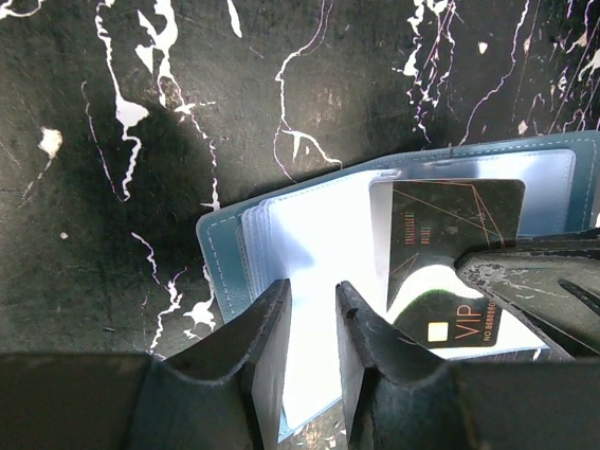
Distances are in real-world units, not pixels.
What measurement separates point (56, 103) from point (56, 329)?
6.6 cm

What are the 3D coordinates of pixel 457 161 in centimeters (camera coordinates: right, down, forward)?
(5.9, -2.4, 15.2)

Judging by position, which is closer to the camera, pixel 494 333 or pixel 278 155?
pixel 278 155

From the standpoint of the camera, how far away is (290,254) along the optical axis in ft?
0.48

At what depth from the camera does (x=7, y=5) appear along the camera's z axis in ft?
0.32

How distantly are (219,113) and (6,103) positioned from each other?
0.171 ft

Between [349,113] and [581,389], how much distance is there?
0.412ft

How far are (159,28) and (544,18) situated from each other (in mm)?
159

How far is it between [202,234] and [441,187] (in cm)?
8.6

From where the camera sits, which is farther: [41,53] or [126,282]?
[126,282]

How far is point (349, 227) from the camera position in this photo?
0.15m

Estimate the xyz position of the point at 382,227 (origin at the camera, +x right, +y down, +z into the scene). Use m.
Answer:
(0.032, 0.001, 0.157)

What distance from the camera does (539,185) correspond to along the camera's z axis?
155mm

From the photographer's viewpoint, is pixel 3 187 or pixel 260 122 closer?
pixel 3 187

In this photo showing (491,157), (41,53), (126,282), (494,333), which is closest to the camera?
(41,53)

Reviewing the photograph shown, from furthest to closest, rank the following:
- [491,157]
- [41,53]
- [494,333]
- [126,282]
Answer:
[494,333] → [491,157] → [126,282] → [41,53]

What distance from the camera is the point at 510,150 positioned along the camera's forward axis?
150 millimetres

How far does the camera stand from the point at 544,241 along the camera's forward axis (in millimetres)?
149

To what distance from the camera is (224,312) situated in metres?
0.15

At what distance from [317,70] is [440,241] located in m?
0.08

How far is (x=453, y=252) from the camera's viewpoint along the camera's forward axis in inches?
6.29

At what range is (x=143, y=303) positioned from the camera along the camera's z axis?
5.31 inches

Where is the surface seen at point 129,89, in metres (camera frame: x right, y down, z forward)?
(-0.046, -0.036, 0.113)
